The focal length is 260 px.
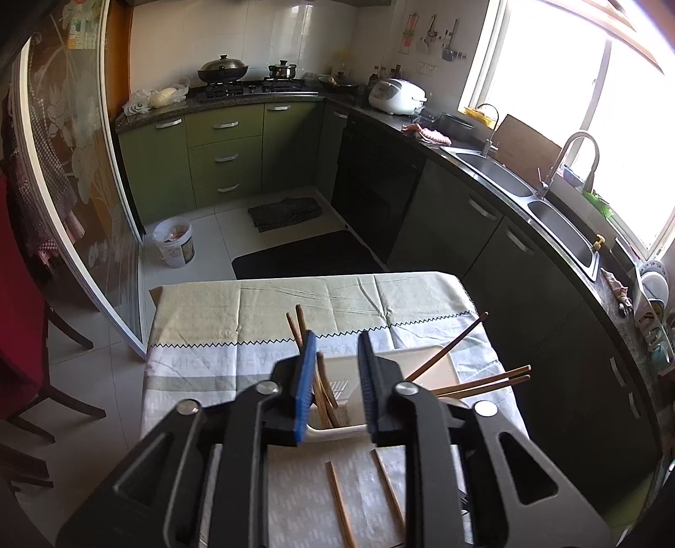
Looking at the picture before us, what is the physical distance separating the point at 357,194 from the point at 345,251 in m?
0.349

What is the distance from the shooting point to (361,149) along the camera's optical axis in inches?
50.09

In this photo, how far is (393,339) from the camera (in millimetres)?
411

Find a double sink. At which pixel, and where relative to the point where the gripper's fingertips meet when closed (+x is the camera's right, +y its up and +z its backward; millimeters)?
(549,215), offset (961, 309, -720)

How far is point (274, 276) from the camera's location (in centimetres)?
137.5

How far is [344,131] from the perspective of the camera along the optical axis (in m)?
1.338

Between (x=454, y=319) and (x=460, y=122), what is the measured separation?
1.210 metres

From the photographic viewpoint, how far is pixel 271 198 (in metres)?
1.825

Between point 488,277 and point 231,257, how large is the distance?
4.313ft

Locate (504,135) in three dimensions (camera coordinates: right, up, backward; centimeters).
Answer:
(89.4, 74.5, -100.6)

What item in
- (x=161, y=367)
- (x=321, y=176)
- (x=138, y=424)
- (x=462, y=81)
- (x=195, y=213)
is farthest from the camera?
(x=321, y=176)

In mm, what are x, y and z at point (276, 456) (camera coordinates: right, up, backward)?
(-75, -229, -267)

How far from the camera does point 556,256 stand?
59.8 centimetres

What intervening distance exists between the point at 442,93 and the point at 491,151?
53.7cm

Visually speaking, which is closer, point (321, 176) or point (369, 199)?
point (369, 199)

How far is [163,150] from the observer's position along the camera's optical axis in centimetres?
110.2

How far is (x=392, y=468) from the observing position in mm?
273

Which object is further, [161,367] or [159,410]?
[161,367]

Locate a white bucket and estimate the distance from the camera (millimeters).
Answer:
[175,243], 1179 millimeters
